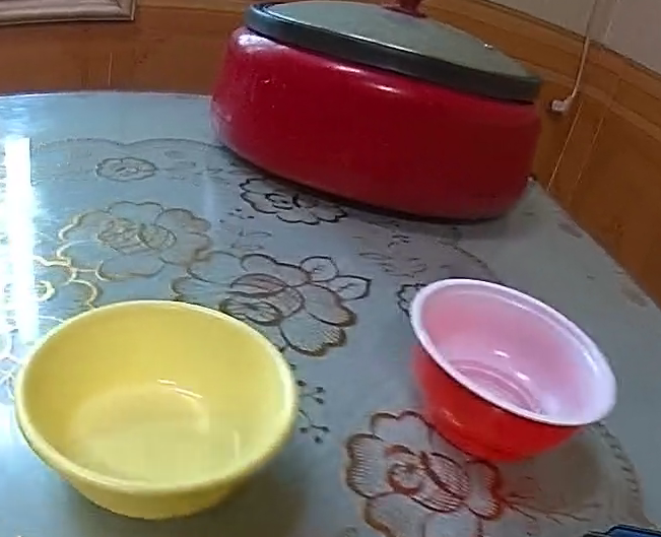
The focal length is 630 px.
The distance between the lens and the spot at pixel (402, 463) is 301 millimeters.
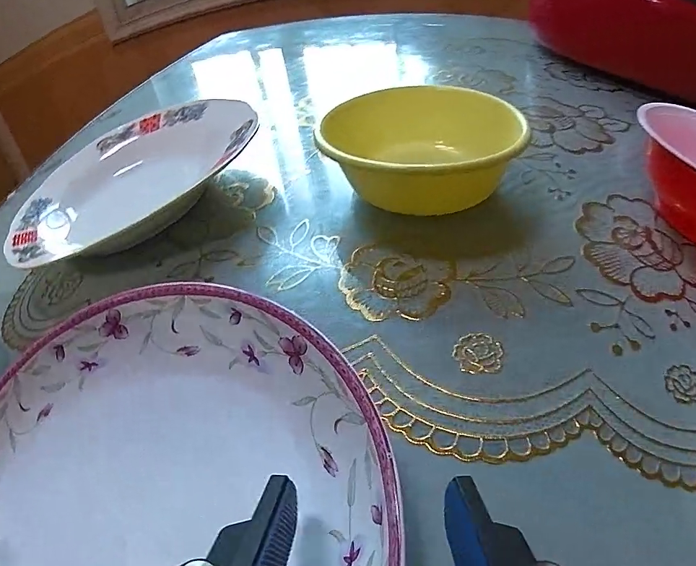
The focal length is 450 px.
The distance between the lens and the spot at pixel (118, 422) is 165 millimeters.
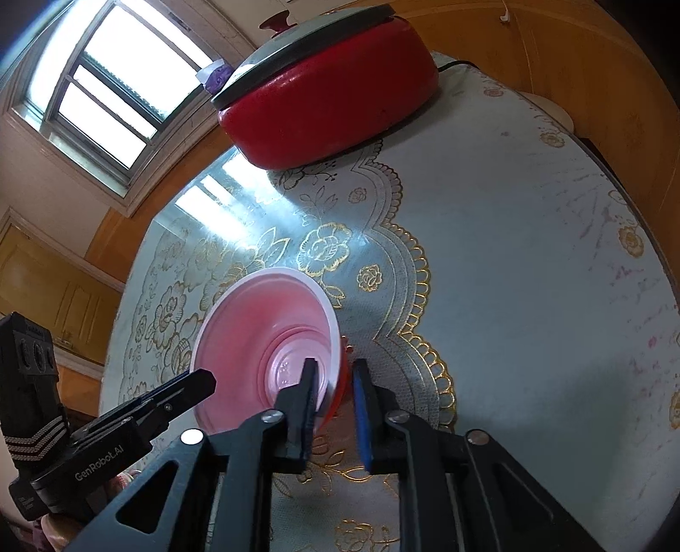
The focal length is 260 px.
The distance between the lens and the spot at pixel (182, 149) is 1046 millimeters.
